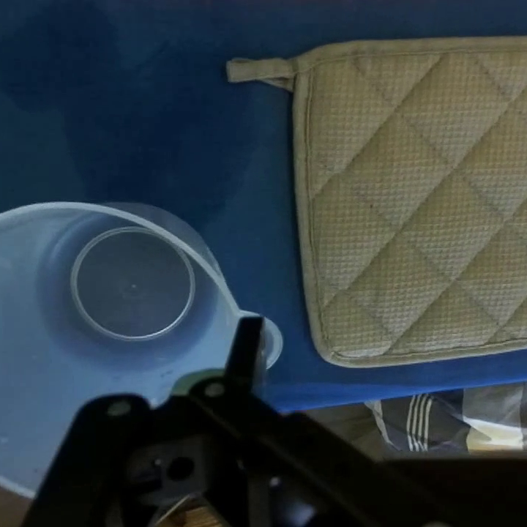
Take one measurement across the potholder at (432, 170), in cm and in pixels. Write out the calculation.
Physical size ≈ 21.3 cm
Edge pixels: (417, 40), (454, 357)
Size in the image = √((454 − 417)² + (357 − 40)²) = 319 px
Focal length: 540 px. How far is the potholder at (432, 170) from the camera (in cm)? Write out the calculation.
Distance = focal length × physical size / size in the image = 540 × 21.3 / 319 = 36.1 cm
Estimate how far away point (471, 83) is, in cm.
33.2
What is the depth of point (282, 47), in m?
0.32
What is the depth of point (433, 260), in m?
0.36
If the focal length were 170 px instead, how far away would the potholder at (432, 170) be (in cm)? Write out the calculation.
Distance = focal length × physical size / size in the image = 170 × 21.3 / 319 = 11.4 cm
